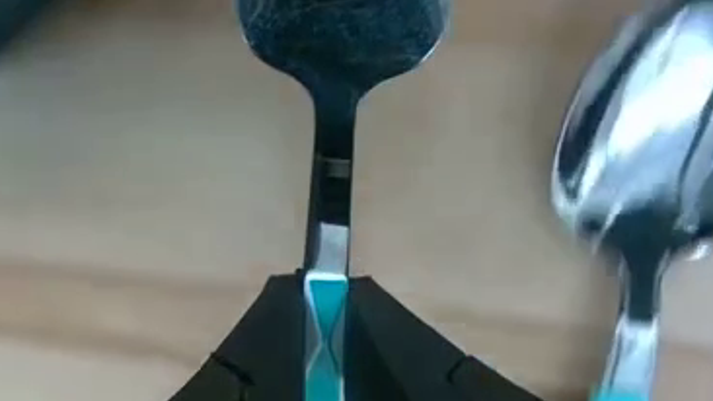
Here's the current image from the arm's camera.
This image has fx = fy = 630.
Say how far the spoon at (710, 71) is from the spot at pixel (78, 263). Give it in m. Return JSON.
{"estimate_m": 0.125}
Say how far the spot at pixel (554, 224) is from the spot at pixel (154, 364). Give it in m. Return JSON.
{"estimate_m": 0.096}
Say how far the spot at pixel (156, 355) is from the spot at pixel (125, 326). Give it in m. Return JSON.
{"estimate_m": 0.010}
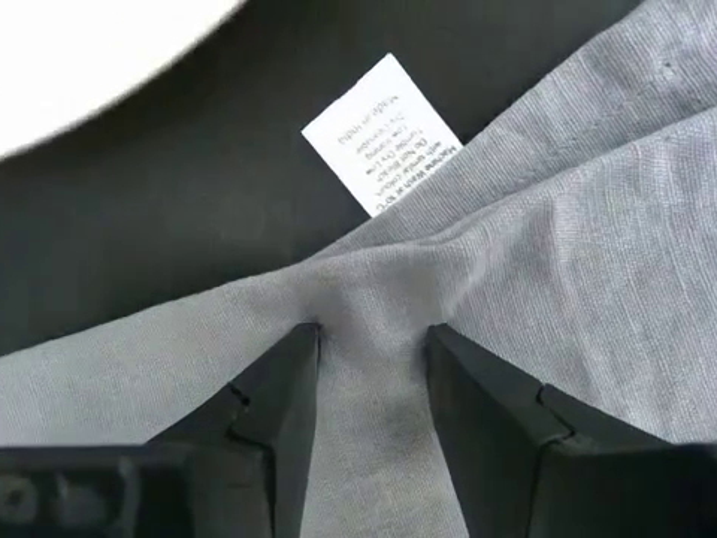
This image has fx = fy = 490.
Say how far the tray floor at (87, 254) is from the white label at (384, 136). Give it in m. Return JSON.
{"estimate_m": 0.072}
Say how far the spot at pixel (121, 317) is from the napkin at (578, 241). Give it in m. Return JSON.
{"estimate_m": 0.101}
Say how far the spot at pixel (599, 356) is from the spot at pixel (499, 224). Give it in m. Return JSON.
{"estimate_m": 0.036}
